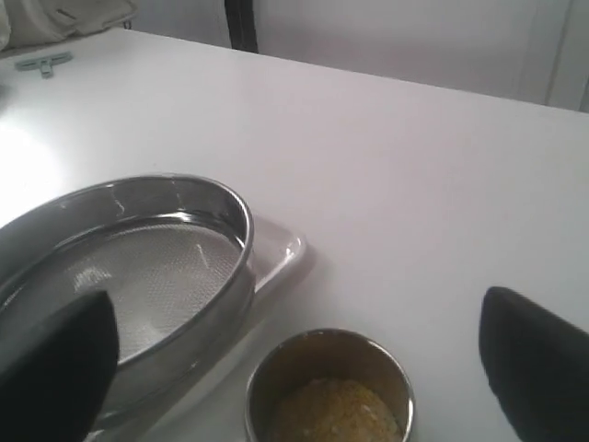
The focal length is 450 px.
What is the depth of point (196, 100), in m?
0.661
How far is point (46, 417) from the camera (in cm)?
7.3
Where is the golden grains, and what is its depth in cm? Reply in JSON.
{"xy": [336, 410], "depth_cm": 21.9}
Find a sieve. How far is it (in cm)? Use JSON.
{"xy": [231, 276], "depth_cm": 27.0}
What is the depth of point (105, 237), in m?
0.403
